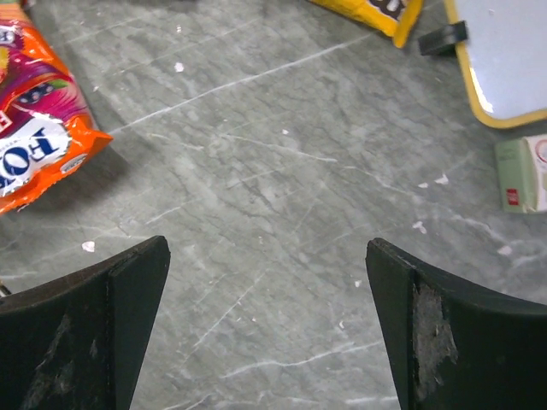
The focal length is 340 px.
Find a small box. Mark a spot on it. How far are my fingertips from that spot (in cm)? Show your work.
Where the fingertips would meet: at (272, 240), depth ≈ 14.9 cm
Small box: at (521, 175), depth ≈ 23.8 cm
Ahead = object depth − fingertip depth = 23.8 − 14.9 = 8.9 cm
Right of the fingertips ≈ 17.6 cm
Down from the fingertips ≈ -3.6 cm
Distance = √(ahead² + right² + down²) = √(8.9² + 17.6² + (-3.6)²) = 20.0 cm
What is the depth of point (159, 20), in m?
0.263
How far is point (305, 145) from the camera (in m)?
0.267
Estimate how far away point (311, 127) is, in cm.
26.6
